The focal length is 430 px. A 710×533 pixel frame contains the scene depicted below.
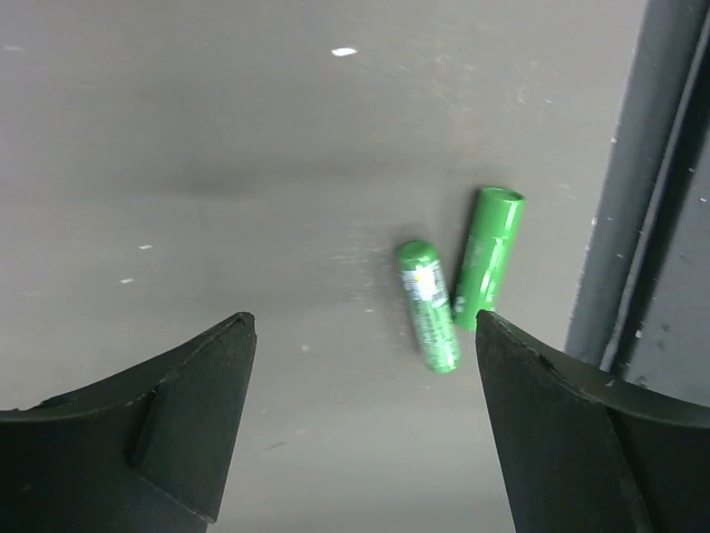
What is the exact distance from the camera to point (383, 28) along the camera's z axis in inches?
6.46

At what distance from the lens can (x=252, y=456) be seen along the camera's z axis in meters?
0.27

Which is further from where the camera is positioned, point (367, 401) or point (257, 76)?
point (367, 401)

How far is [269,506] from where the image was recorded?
0.943ft

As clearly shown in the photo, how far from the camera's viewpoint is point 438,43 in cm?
16.8

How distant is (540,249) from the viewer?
0.21 metres

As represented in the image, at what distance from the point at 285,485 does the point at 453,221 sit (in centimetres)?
20.2

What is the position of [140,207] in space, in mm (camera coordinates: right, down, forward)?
(-97, -26, 190)

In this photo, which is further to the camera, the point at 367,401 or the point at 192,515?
the point at 367,401

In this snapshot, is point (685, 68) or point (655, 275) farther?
point (655, 275)

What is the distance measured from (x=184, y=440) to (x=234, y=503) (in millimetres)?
229

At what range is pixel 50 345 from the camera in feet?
0.72

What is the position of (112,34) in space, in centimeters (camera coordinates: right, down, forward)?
(-9.2, -8.6, 15.9)

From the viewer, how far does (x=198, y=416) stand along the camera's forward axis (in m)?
0.10

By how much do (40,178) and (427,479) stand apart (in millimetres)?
273

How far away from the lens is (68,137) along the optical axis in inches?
6.87

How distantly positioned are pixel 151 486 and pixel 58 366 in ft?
0.62

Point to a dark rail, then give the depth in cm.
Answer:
(638, 222), 22.0 cm
